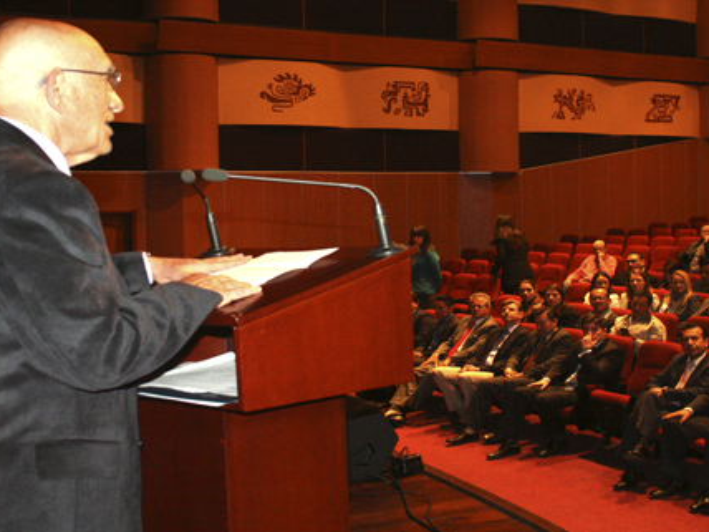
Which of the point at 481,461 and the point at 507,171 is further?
the point at 507,171

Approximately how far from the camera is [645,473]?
483 cm

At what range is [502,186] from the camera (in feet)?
38.8

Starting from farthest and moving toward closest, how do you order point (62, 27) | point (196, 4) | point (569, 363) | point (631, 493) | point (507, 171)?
point (507, 171) > point (196, 4) > point (569, 363) > point (631, 493) > point (62, 27)

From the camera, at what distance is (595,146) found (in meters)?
12.7

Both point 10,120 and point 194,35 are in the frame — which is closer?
point 10,120

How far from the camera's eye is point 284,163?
10717mm

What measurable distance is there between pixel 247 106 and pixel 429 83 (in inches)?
100

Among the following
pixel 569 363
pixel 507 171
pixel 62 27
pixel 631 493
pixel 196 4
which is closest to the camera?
pixel 62 27

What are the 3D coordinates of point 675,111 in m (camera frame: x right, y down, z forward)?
(5.07, -2.44, 13.09)

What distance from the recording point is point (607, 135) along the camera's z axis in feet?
41.8

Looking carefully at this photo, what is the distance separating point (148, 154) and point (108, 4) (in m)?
1.76

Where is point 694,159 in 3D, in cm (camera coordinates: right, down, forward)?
(557, -174, 1353)

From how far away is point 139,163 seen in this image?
1027 centimetres

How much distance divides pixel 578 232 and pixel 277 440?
11747mm

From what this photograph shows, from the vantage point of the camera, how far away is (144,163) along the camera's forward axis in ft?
33.7

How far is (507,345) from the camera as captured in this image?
6091 mm

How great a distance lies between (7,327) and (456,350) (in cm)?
561

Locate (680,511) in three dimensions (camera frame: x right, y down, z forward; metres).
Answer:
(1.65, 1.24, 4.19)

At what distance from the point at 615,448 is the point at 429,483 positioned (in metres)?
2.07

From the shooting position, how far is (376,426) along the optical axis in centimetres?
341

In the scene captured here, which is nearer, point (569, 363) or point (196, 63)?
point (569, 363)

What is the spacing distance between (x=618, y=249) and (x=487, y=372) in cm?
488
